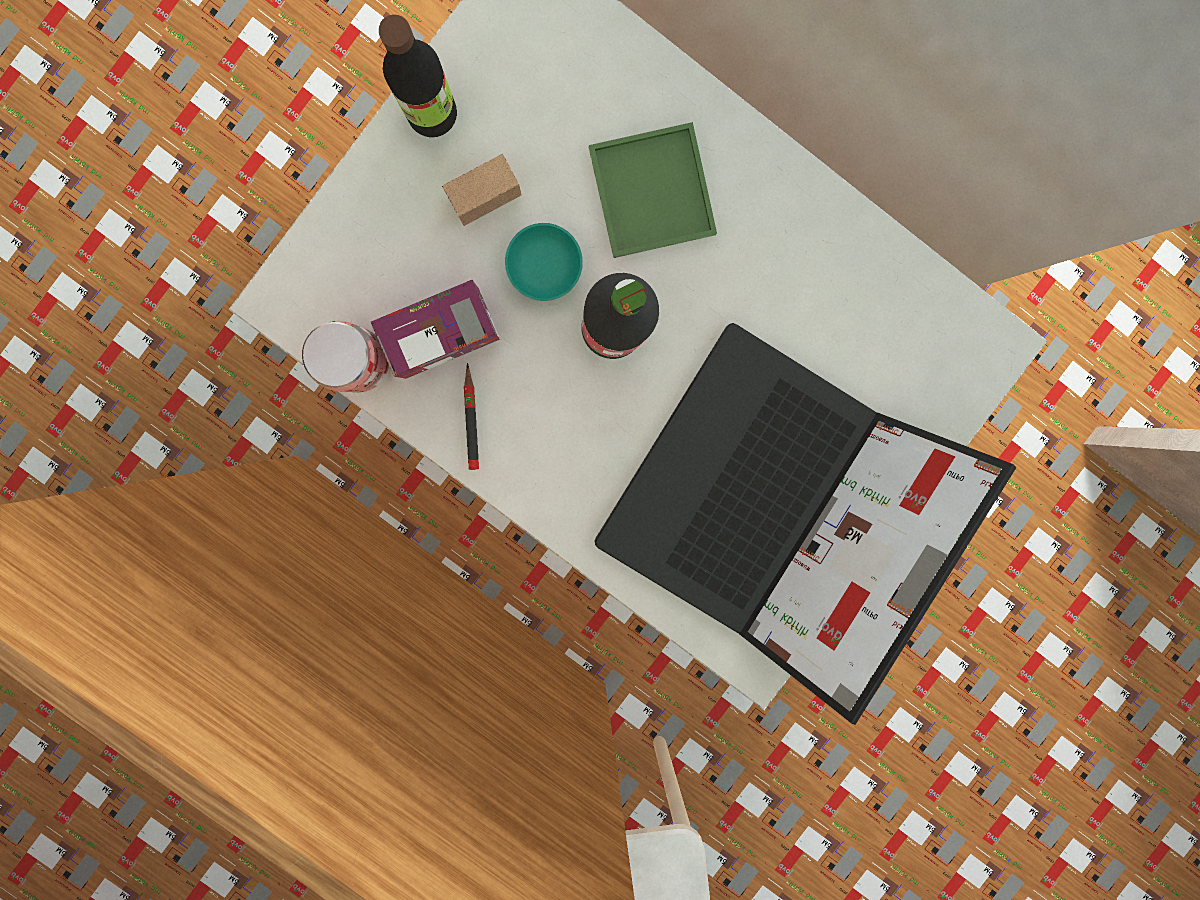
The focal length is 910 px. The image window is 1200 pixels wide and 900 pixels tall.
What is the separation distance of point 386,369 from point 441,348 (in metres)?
0.10

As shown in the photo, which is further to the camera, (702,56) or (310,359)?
(702,56)

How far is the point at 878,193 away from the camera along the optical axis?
1.48 m

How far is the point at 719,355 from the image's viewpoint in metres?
1.09

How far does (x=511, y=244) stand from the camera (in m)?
1.07

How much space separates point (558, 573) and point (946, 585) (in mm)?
862

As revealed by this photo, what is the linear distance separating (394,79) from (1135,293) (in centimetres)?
176.0

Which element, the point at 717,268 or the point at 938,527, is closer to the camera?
the point at 938,527

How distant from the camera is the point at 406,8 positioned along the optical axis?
6.296ft

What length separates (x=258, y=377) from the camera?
194.2 centimetres

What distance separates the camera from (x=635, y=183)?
1.09 metres

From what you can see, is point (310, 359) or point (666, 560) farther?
point (666, 560)

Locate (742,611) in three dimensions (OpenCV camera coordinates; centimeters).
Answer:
(17.4, 19.7, 110.7)

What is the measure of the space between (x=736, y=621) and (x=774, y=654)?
6.9 centimetres

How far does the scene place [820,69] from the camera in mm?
1261

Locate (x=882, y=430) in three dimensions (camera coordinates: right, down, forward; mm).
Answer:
(338, -23, 1084)

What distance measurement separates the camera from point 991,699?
2.03 metres
